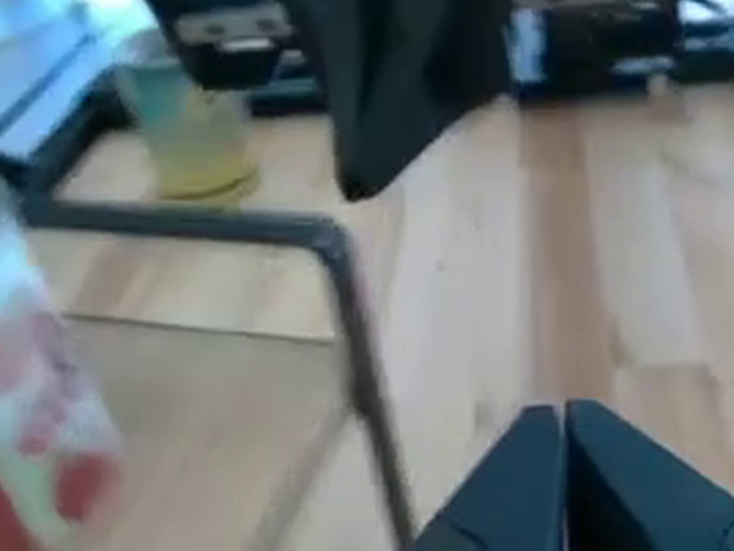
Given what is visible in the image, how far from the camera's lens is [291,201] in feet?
1.838

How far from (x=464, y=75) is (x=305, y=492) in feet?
0.512

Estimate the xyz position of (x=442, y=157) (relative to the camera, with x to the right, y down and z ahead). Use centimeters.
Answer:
(5.0, -7.6, 57.8)

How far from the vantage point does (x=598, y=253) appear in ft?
1.518

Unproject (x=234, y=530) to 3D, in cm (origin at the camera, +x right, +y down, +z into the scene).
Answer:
(-2.4, 4.6, 16.5)

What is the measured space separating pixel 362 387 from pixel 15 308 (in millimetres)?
74

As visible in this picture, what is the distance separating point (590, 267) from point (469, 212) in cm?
9.1

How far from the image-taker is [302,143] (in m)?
0.622

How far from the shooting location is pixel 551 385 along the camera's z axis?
1.275 ft

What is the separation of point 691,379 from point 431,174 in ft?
0.789

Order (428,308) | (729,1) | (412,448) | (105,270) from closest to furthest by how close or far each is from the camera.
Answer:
(412,448) < (428,308) < (105,270) < (729,1)

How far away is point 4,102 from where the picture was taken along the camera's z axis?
3.014m

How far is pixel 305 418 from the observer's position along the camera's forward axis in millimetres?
185

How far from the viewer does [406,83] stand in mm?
261

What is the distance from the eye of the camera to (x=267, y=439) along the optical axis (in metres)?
0.182

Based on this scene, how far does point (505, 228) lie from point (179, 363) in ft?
1.042

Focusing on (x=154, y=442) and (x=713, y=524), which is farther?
(x=154, y=442)

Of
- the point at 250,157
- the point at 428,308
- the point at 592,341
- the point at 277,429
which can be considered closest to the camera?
the point at 277,429

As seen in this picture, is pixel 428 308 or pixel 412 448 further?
pixel 428 308

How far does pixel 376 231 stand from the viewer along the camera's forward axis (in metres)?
0.518

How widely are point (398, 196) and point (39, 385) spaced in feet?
1.310

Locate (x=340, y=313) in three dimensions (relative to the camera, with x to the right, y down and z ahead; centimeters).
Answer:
(-0.5, 0.8, 18.9)

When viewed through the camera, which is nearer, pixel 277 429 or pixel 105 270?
pixel 277 429
